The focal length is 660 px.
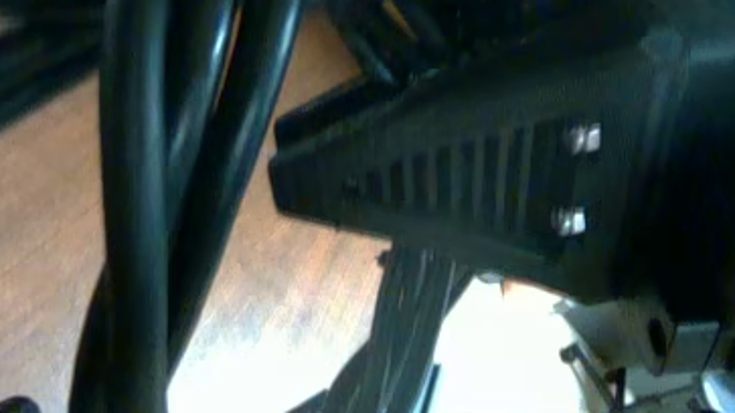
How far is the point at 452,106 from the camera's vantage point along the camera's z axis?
4.74 inches

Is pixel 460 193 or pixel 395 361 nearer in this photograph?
pixel 460 193

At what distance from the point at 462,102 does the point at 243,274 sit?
16.05 inches

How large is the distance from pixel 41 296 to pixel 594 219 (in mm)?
349

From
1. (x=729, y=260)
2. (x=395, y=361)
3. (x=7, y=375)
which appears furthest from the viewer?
(x=7, y=375)

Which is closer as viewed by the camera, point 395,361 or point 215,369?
point 395,361

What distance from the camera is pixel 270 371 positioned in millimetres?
477

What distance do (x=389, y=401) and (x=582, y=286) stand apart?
0.05 metres

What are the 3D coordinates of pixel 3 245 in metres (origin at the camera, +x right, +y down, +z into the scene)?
(-0.212, 0.023, 0.383)

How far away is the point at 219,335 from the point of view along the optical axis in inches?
18.16

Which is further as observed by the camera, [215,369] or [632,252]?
[215,369]

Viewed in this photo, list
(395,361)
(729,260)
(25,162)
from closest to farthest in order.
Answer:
(729,260), (395,361), (25,162)

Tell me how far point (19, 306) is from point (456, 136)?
33.5cm

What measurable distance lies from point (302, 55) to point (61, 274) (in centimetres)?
40.5

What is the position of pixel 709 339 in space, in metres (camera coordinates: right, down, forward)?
(0.064, 0.025, 0.122)

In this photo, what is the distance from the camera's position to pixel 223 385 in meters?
0.44

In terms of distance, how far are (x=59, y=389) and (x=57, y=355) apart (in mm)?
20

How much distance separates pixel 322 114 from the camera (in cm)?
13.1

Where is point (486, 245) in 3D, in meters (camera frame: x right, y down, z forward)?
(0.025, 0.008, 0.138)

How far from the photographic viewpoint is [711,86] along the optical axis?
11.2cm

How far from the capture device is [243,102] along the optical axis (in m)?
0.09

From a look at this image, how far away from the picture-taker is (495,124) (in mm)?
121

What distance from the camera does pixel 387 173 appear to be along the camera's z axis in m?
0.13
